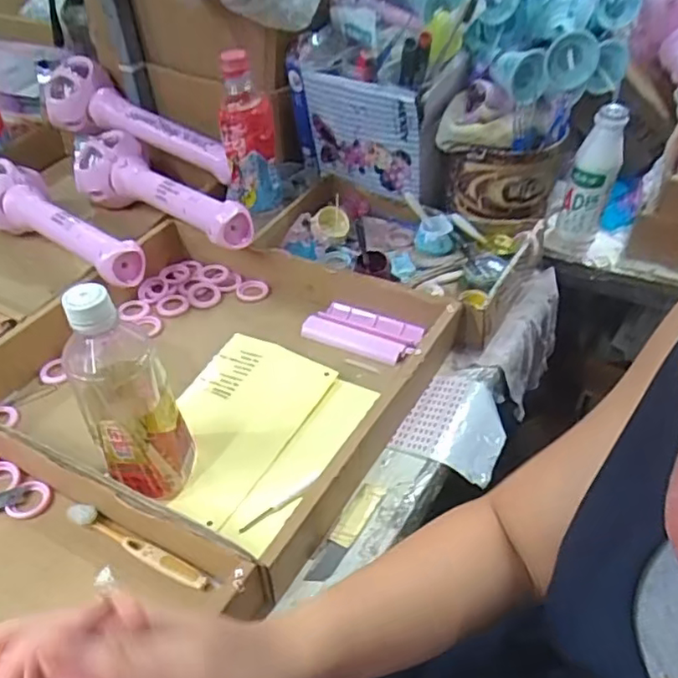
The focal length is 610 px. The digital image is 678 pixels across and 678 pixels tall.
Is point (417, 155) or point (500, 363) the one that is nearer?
point (500, 363)

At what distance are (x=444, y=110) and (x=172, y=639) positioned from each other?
68.0 cm

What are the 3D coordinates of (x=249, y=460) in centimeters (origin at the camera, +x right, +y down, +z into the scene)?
(-7.9, 10.9, 52.6)

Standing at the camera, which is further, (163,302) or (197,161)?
(197,161)

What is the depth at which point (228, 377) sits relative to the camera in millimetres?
599

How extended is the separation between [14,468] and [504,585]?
0.425 m

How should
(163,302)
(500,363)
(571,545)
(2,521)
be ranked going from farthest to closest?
(163,302) > (500,363) > (2,521) > (571,545)

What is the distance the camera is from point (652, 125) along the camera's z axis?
0.845 metres

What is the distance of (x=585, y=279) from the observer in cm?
77.7

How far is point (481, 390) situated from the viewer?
0.601m

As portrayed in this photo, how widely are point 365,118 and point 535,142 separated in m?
0.194

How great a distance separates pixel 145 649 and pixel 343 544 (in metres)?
0.265

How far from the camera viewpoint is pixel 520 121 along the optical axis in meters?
0.712

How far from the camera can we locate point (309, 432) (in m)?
0.548

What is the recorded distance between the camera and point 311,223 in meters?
0.792

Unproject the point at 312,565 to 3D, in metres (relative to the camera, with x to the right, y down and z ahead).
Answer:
(-0.021, 0.178, 0.454)

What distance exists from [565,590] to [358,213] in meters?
0.615

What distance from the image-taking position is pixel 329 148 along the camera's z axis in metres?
0.834

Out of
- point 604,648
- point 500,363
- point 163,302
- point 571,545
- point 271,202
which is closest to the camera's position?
point 604,648

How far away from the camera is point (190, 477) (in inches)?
20.44

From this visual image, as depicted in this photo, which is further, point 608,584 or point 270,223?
point 270,223

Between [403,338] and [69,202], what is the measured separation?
55.7 centimetres

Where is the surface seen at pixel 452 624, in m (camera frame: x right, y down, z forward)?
(0.064, 0.161, 0.323)
